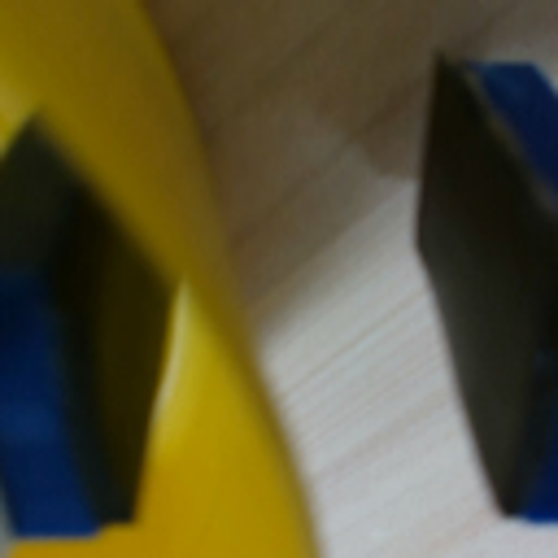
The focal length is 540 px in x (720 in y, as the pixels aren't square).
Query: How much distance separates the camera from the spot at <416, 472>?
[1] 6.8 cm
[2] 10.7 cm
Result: 2
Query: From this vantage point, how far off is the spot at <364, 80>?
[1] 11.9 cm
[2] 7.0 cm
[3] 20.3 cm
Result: 2
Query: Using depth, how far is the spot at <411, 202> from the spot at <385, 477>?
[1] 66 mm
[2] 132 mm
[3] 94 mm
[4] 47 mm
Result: 4
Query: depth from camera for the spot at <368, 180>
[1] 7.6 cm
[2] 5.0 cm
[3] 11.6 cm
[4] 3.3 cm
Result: 1
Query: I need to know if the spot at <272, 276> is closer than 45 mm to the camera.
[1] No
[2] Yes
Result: 1
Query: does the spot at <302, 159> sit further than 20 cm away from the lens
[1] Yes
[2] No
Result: 2
